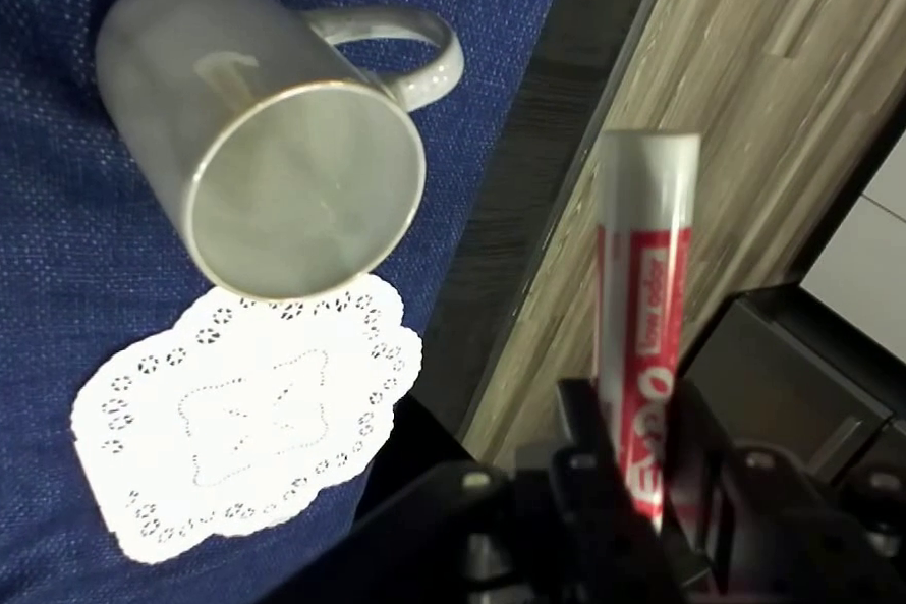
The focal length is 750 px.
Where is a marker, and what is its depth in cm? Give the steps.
Location: (645, 273)
Edge pixels: (597, 324), (681, 332)
Apparent span = sqrt((681 - 597)^2 + (332 - 324)^2) = 84 px
Physical span: about 1.7 cm
Depth = focal length * physical span / apparent span = 750 * 1.7 / 84 = 15.2 cm
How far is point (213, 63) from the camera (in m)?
0.256
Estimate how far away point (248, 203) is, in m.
0.283
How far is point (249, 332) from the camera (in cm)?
47.0
